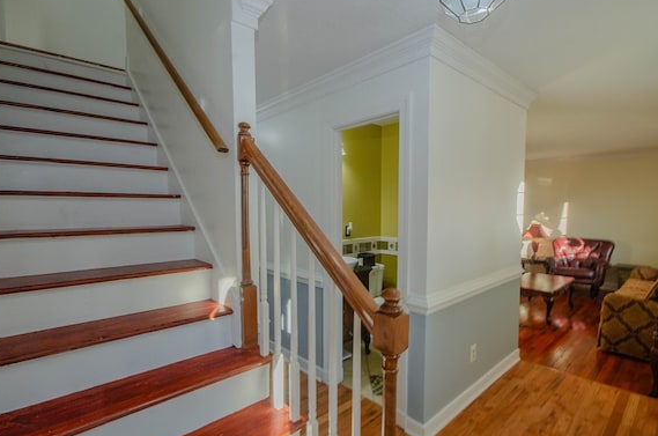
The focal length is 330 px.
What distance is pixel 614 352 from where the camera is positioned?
349 cm

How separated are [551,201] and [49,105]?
791cm

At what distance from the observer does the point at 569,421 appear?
2202 mm

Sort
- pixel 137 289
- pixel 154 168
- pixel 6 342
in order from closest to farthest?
pixel 6 342 < pixel 137 289 < pixel 154 168

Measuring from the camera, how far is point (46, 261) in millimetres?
1343

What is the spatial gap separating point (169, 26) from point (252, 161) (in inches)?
53.0

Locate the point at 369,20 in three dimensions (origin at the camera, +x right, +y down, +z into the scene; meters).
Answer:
(0.21, -1.05, 1.80)

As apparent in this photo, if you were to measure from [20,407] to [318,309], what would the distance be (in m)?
2.05

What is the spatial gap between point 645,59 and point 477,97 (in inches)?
42.7

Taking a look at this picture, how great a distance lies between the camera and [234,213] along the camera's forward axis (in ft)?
4.89

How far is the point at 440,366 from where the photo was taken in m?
2.14

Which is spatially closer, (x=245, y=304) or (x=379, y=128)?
(x=245, y=304)

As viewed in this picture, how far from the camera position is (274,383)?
4.44 feet

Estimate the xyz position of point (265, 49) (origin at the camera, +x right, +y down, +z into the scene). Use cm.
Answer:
(-41, -107, 213)

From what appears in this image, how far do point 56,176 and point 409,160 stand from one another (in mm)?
1956

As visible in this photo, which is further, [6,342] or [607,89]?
[607,89]

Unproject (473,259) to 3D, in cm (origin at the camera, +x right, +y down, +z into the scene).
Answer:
(104, 30, 243)

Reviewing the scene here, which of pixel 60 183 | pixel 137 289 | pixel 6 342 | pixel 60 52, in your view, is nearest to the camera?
pixel 6 342

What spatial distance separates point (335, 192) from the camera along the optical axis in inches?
101

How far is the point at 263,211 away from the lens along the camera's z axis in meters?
1.45

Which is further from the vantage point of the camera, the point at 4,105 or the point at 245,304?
the point at 4,105

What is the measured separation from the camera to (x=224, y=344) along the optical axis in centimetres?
147

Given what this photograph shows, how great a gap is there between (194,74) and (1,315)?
53.6 inches
